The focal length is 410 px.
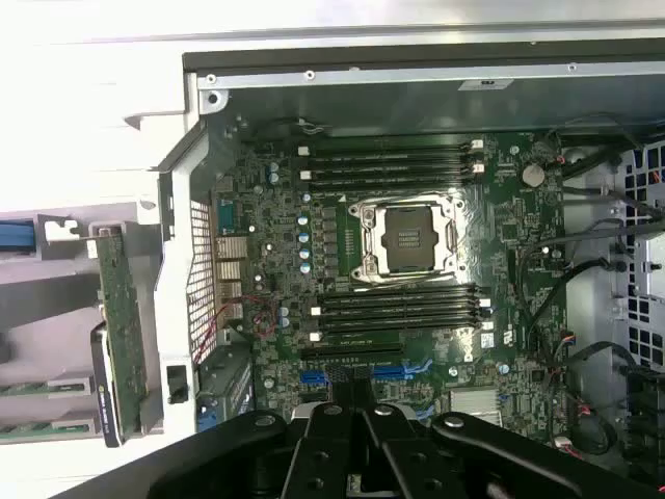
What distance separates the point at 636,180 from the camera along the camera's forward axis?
34.9 centimetres

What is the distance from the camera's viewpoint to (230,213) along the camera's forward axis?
35.1 cm

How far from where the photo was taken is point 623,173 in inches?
14.30

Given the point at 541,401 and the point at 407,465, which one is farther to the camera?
the point at 541,401

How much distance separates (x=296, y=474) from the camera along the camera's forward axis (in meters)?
0.076

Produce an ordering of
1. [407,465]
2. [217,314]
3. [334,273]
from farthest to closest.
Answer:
1. [334,273]
2. [217,314]
3. [407,465]

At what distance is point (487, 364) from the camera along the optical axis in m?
0.367

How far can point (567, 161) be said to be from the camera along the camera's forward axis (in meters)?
0.370

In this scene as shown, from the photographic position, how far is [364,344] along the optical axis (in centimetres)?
36.3

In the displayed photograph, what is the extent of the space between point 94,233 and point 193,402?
18.0 cm

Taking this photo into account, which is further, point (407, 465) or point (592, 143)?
point (592, 143)

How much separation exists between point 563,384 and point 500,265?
123mm

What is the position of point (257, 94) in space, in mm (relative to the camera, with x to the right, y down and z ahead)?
(-40, -87, 221)

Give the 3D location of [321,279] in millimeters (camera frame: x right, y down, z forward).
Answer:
(-9, 22, 360)

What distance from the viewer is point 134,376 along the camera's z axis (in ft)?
1.079

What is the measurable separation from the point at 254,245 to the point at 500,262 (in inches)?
8.63

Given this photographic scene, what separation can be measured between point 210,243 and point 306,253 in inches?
3.12

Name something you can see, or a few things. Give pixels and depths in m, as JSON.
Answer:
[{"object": "ram strips", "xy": [35, 388], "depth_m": 0.359}, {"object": "open processor socket", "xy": [408, 240], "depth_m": 0.359}]
